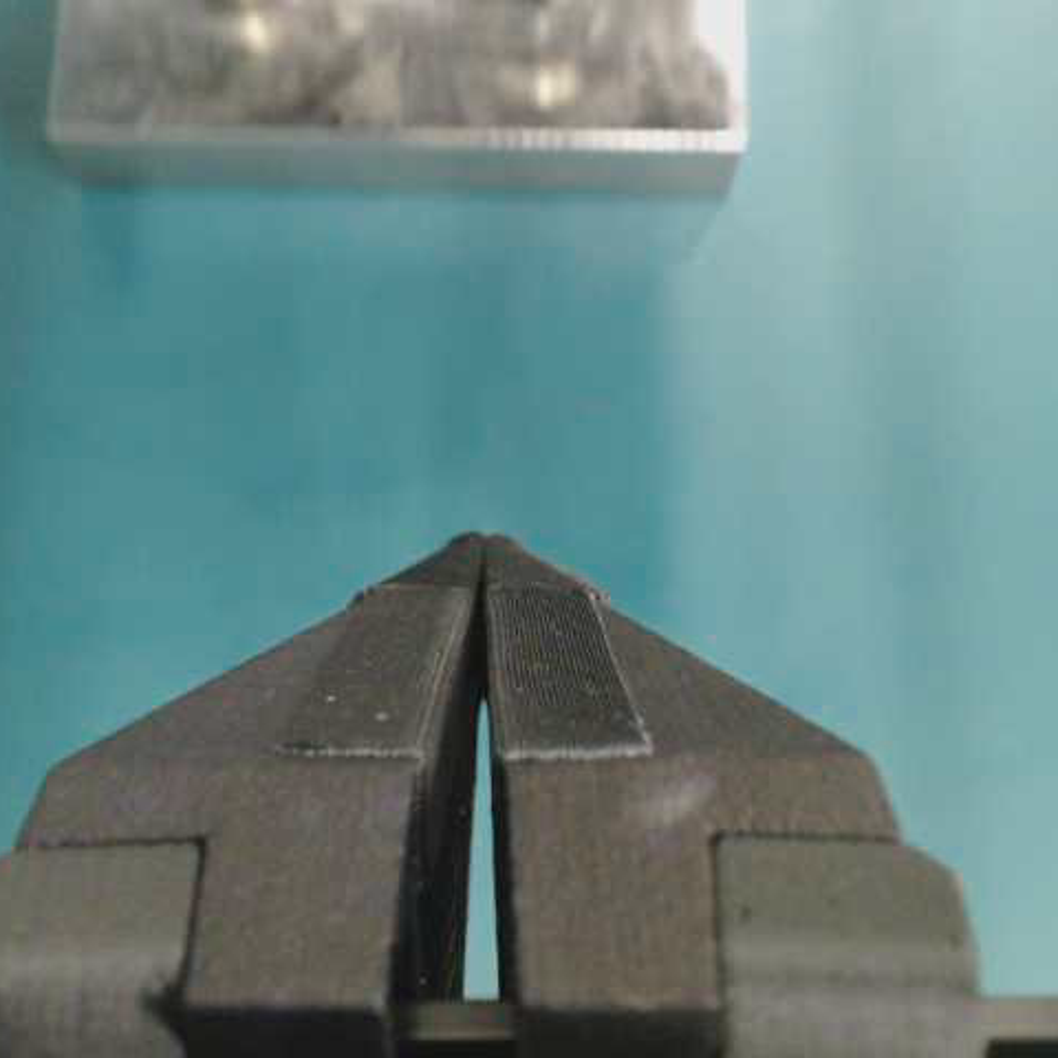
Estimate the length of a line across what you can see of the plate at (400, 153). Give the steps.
Actual size ≈ 15.2 cm
Edges: (47, 96), (746, 96)
Size in pixels = 746 - 47 = 699 px
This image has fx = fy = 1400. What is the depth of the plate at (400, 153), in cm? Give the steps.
Depth = focal length × actual size / size in pixels = 1400 × 15.2 / 699 = 30.4 cm
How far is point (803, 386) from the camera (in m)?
0.313
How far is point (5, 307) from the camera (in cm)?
31.8
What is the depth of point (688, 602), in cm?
30.1
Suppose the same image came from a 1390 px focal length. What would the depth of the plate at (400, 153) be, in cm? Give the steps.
Depth = focal length × actual size / size in pixels = 1390 × 15.2 / 699 = 30.2 cm
